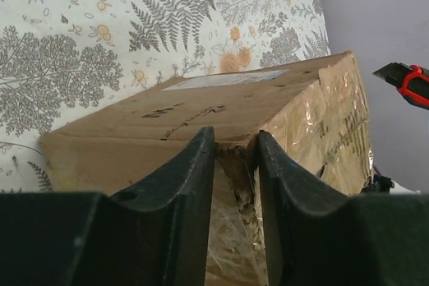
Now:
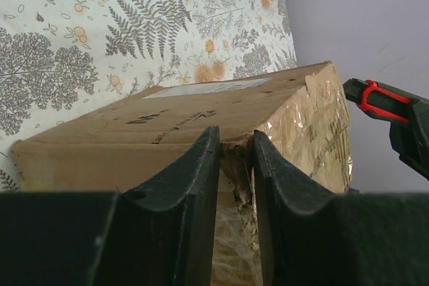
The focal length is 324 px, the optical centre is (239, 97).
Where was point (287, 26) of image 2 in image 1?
[318, 6]
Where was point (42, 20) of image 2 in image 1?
[66, 21]
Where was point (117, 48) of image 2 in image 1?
[140, 43]
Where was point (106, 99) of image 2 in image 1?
[130, 94]
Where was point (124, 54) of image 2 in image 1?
[148, 49]
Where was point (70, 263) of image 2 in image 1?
on the gripper
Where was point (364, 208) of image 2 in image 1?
on the gripper
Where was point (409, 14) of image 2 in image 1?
out of view
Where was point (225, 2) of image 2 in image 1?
out of view
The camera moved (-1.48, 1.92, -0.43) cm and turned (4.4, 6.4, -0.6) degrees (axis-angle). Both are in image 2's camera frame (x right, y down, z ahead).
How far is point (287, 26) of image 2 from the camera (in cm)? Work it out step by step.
In image 1: (318, 6)
Lens distortion: small
With the camera's turn undone = (318, 6) rotated by (-4.4, -6.4, 0.6) degrees = (280, 35)
Parallax in y = 35 - 26 = 9 px, too small to triangulate
Estimated depth ~ 75.5 cm
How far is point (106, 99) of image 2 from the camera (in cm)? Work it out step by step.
In image 1: (130, 94)
Lens distortion: small
With the camera's turn undone = (130, 94) rotated by (-4.4, -6.4, 0.6) degrees = (88, 118)
Parallax in y = 118 - 99 = 19 px
Pixels from centre = 118 - 97 = 21 px
Depth = (focal length * move down - pixels from centre * move ahead) / parallax = (324 * 1.92 - 21 * (-0.43)) / 19 = (622.08 - (-9.03)) / 19 = 631.11 / 19 = 33.2 cm
